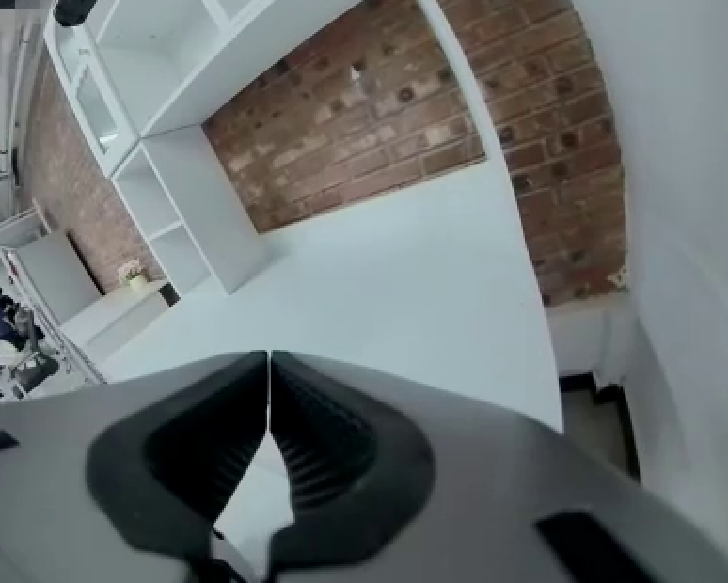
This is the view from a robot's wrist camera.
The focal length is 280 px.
The estimated depth of pixel 108,72 from the camera is 38 cm.
The distance from the camera to pixel 136,192 is 69 cm.
Between pixel 307,322 and pixel 527,204, the one that lies farther from the camera is pixel 527,204.
